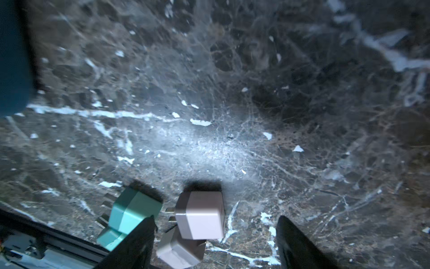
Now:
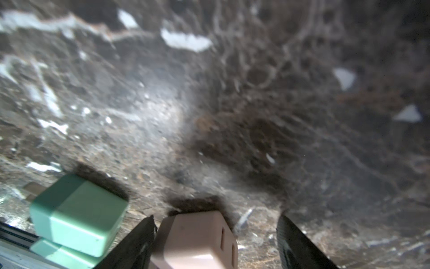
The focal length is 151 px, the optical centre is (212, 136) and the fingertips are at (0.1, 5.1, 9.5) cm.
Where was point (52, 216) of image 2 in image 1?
[125, 211]
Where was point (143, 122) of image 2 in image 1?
[178, 156]
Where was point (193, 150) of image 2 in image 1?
[203, 169]
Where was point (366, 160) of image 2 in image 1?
[288, 169]
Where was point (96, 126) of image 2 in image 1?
[151, 159]
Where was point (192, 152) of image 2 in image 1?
[203, 170]
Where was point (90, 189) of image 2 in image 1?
[141, 196]
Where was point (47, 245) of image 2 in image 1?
[112, 235]
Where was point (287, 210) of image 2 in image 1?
[258, 201]
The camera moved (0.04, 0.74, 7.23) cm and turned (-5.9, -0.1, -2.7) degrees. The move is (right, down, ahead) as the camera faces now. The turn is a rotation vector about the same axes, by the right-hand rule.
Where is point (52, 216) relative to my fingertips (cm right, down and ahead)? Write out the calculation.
Same point in image 1: (125, 211)
Lens distortion: small
Corrected for the turn = (125, 211) rotated by (5.9, 0.1, 2.7) degrees = (126, 189)
Parallax in x = 126 − 52 = 74 px
Pixels from centre = 126 − 212 = -86 px
Depth = (focal length × move right − pixels from centre × move ahead) / parallax = (151 × 0.04 − (-86) × 7.23) / 74 = (6.04 − (-621.78)) / 74 = 627.82 / 74 = 8.5 cm
Right of the camera ≈ -9.1 cm
Down from the camera ≈ 4.2 cm
Offset = (right, down, depth) − fingertips = (-9.1, 4.2, 8.5) − (0.1, 5.1, 9.5) = (-9.2, -0.9, -1.0) cm
Between the fingers? no
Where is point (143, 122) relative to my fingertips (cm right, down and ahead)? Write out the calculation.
Same point in image 1: (178, 156)
Lens distortion: small
Corrected for the turn = (178, 156) rotated by (5.9, 0.1, 2.7) degrees = (178, 139)
Parallax in x = 178 − 143 = 35 px
Pixels from centre = 178 − 212 = -34 px
Depth = (focal length × move right − pixels from centre × move ahead) / parallax = (151 × 0.04 − (-34) × 7.23) / 35 = (6.04 − (-245.82)) / 35 = 251.86 / 35 = 7.2 cm
Right of the camera = (x − centre x) × depth / focal length = (143 − 212) × 7.2 / 151 = -3.3 cm
Down from the camera = (y − centre y) × depth / focal length = (122 − 136) × 7.2 / 151 = -0.7 cm
Offset = (right, down, depth) − fingertips = (-3.3, -0.7, 7.2) − (0.1, 5.1, 9.5) = (-3.4, -5.8, -2.3) cm
Between the fingers? no
